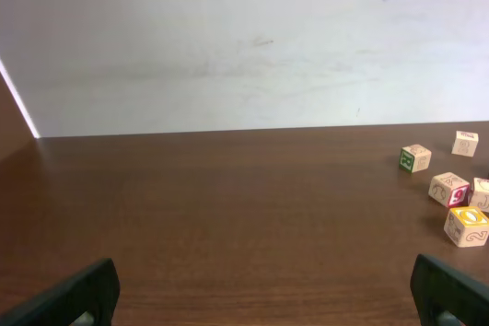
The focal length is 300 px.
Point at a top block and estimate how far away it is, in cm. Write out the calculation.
Pixel: (467, 138)
Edge pixels: (463, 155), (467, 132)
Apparent size = √((467 − 463)² + (155 − 132)²) = 23 px
Physical size ≈ 3.7 cm
Distance = focal length × physical size ÷ apparent size = 300 × 3.7 ÷ 23 = 48.3 cm
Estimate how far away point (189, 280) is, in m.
0.31
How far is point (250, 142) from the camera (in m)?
0.58
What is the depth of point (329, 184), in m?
0.45
